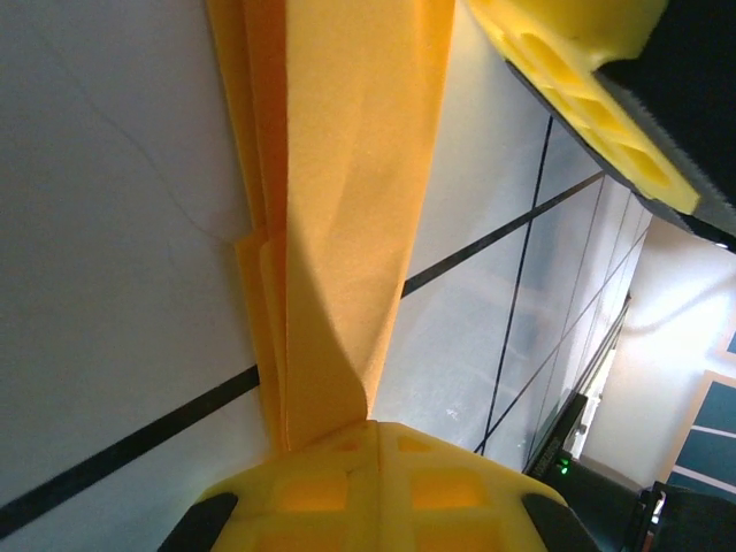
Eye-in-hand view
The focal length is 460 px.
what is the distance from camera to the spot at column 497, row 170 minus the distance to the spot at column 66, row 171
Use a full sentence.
In this image, the spot at column 497, row 170 is behind the spot at column 66, row 171 by roughly 7.6 cm.
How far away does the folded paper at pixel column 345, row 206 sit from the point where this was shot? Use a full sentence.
The picture puts the folded paper at pixel column 345, row 206 at a depth of 6.9 cm.
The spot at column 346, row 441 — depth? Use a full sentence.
From where the picture was taken, the spot at column 346, row 441 is about 8.1 cm away.
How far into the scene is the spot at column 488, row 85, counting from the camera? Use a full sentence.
The spot at column 488, row 85 is at a depth of 10.0 cm.
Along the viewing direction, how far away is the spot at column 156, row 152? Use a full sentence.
In this image, the depth of the spot at column 156, row 152 is roughly 4.7 cm.
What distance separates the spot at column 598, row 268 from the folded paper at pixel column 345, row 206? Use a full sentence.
The Euclidean distance from the spot at column 598, row 268 to the folded paper at pixel column 345, row 206 measures 27.4 cm.
